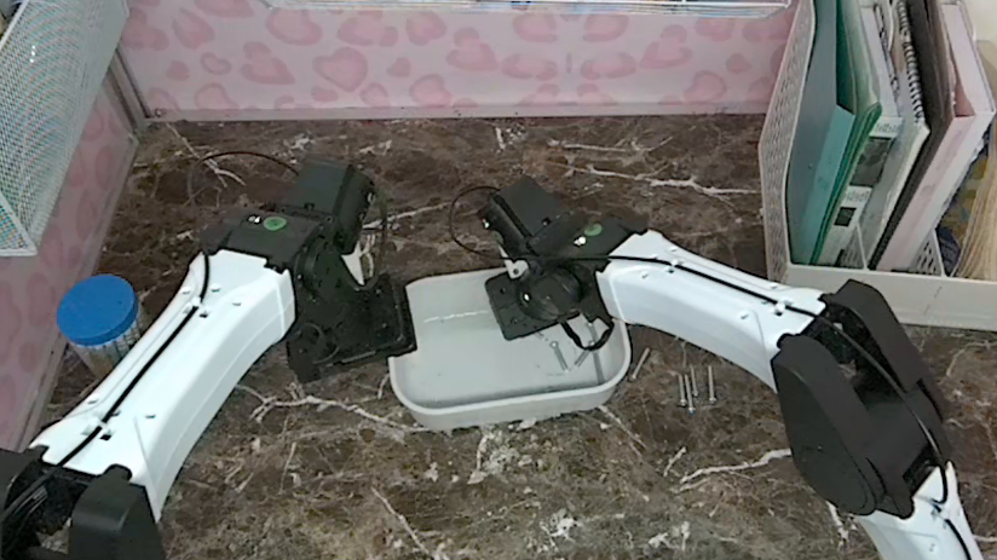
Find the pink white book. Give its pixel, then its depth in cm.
(967, 132), 81.0 cm
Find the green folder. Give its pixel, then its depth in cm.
(831, 125), 81.6 cm
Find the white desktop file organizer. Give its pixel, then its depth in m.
(932, 151), 0.835 m
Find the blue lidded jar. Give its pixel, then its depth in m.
(86, 304), 0.810 m
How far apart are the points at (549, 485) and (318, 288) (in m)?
0.39
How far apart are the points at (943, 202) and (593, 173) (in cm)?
41.3
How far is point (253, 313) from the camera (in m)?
0.56
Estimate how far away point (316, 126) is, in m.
1.23
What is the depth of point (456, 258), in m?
1.08
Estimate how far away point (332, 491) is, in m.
0.90
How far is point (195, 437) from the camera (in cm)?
52.0
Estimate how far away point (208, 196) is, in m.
1.16
